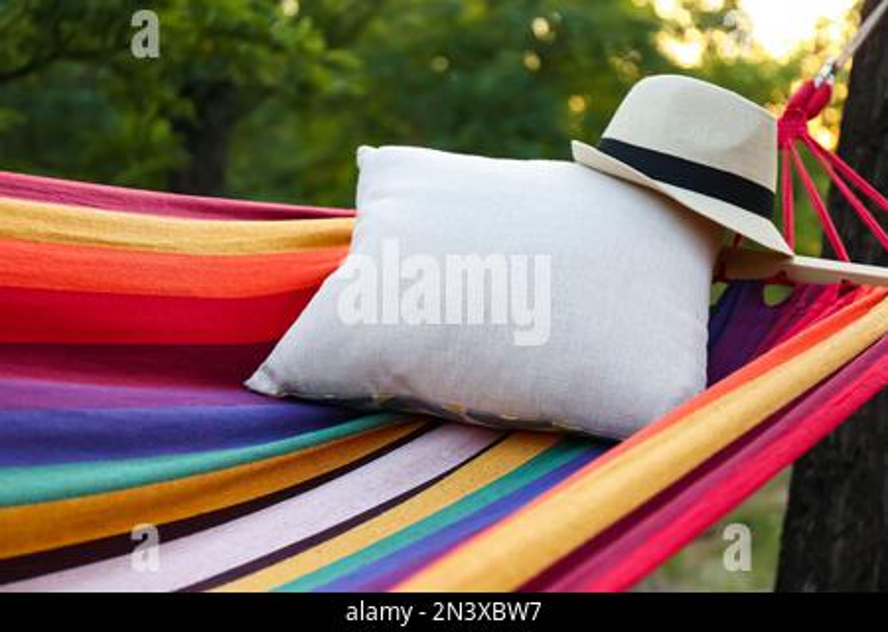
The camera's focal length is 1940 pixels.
Input: What's the physical length of the hat brim?
Output: ~0.9 feet.
Input: From the image, estimate how long the white pillow really is.
Output: ~1.4 feet.
Input: What is the true 3D distance from the white pillow located at (x=523, y=305) to the hat crown located at (x=699, y=127)?
Output: ~1.1 feet.
Input: How far from the camera would you say the straw hat is?
Output: ~7.0 feet.
